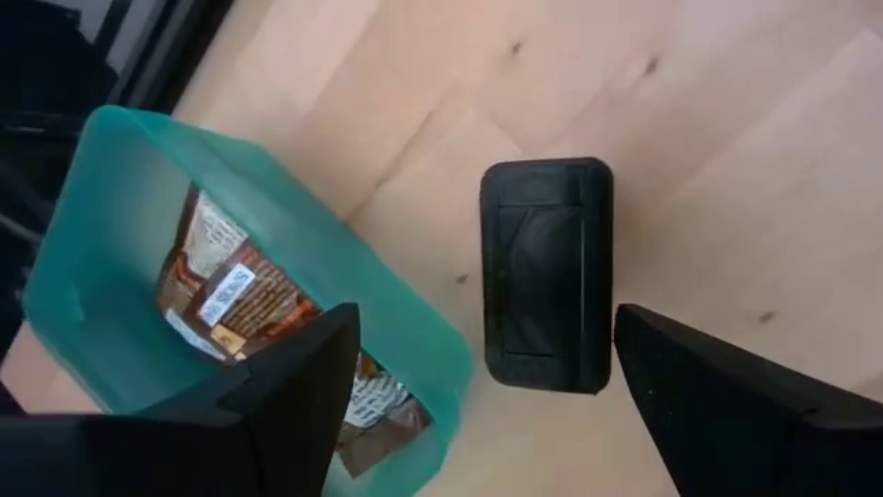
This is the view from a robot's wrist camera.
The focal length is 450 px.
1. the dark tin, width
3.0 cm
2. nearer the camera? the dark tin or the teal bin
The dark tin
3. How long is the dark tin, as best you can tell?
5.4 cm
